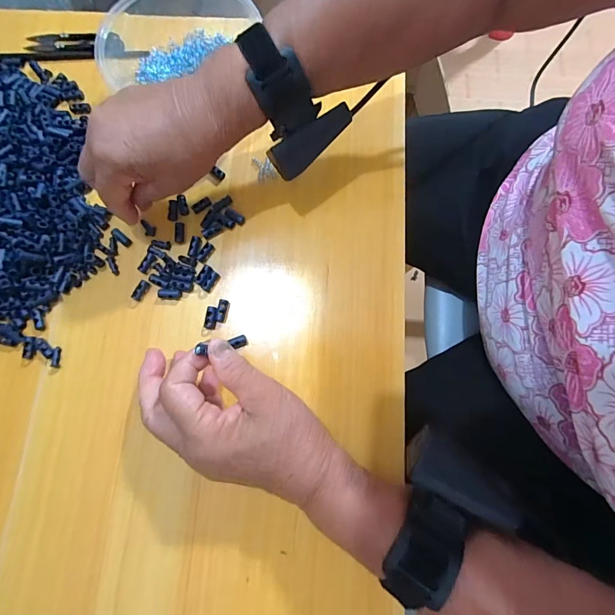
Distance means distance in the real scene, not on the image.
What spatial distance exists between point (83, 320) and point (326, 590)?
291 millimetres

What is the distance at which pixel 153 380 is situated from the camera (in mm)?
275

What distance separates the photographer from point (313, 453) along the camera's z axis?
0.794ft

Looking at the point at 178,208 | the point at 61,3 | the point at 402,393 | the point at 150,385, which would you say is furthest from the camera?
the point at 61,3

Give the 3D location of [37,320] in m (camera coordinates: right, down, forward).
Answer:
(-0.229, 0.010, 0.325)

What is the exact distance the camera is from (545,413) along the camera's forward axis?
27.7cm

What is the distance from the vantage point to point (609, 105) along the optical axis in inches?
7.16

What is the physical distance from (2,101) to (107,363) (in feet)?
0.91

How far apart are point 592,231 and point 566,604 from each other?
203 millimetres

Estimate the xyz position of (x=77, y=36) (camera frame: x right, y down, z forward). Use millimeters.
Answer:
(-238, -283, 382)

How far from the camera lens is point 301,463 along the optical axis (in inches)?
9.38

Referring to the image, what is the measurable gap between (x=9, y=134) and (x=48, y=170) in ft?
0.17

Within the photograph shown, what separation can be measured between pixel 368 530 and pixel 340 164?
296mm

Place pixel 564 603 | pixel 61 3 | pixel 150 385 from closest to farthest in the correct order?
pixel 564 603 → pixel 150 385 → pixel 61 3

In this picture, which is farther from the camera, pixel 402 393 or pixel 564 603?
pixel 402 393

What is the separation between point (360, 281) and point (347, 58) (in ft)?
0.56

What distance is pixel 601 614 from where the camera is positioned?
0.667ft

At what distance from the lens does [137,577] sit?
28.8cm

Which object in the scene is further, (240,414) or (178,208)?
(178,208)

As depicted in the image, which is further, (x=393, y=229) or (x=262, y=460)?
(x=393, y=229)

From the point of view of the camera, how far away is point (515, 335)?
0.28 meters

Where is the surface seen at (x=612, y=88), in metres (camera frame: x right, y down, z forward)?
(0.156, -0.112, 0.182)

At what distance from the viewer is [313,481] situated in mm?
239
